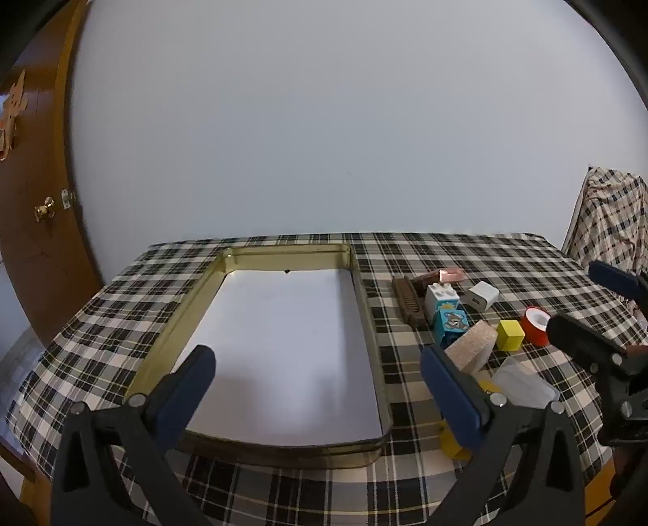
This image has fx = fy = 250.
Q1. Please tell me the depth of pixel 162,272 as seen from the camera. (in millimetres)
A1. 412 mm.

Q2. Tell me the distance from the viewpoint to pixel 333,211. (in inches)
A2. 20.3 in.

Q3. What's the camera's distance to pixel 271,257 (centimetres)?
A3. 37.5 cm.

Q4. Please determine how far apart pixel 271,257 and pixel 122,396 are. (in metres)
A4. 0.285 m.

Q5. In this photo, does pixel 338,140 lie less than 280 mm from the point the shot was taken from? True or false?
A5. False.

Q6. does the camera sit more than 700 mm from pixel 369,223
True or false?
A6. False.

